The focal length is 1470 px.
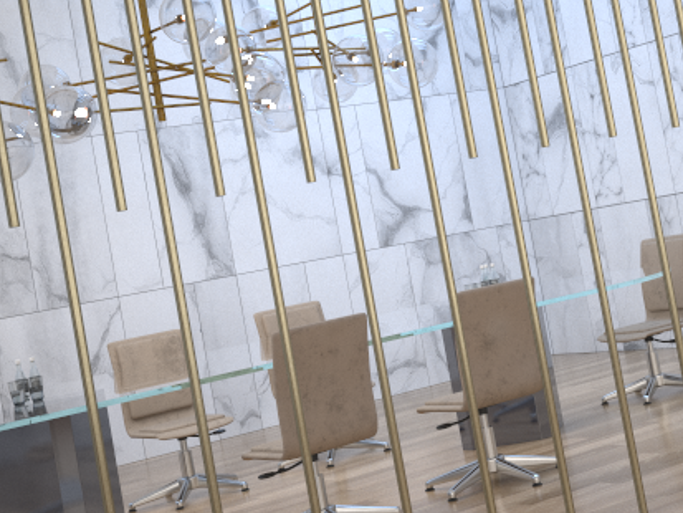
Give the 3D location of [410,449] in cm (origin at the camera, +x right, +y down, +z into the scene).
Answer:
(44, 119, 922)

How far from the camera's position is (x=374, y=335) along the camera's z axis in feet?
11.7

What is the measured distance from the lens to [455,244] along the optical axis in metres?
13.0

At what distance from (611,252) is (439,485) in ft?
17.3

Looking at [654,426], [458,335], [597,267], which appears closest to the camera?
[458,335]

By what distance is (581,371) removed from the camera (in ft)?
38.2

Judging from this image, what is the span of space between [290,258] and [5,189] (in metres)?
9.05

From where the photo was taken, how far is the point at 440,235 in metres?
3.68

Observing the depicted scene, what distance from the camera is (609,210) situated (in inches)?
489

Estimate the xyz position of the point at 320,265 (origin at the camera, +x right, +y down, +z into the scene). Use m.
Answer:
(-0.17, 0.07, 12.33)

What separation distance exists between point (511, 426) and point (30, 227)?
4345mm

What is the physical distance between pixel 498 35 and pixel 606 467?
6831 mm

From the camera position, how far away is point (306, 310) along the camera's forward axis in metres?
9.80

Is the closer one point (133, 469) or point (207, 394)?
point (133, 469)

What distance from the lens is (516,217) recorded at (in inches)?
150

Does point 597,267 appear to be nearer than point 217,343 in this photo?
Yes

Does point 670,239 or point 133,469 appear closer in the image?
point 670,239

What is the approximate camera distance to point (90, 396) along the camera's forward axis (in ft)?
10.5

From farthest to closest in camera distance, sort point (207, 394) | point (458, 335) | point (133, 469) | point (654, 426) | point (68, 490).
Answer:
point (207, 394)
point (133, 469)
point (654, 426)
point (68, 490)
point (458, 335)

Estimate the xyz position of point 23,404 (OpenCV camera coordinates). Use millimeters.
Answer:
(-1533, 711, 7363)

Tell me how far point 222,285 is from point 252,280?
27 centimetres

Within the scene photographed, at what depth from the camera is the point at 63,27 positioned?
37.4 ft

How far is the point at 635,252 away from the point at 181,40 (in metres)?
6.00
